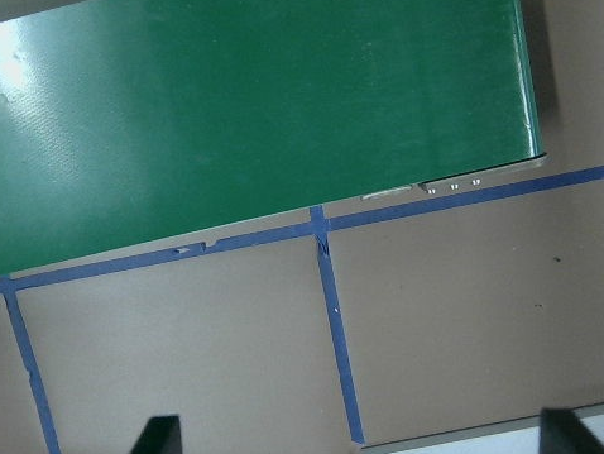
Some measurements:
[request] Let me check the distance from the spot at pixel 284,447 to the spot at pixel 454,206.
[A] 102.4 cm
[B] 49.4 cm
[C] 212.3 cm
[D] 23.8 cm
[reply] D
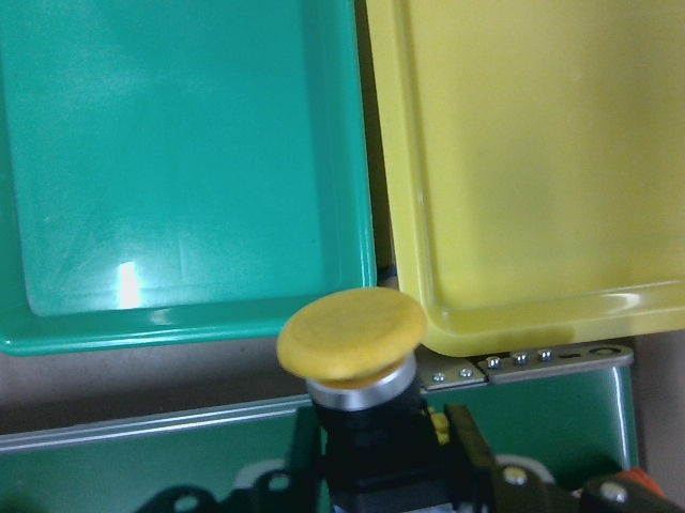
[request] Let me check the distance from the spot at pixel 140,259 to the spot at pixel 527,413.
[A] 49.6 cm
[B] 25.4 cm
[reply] B
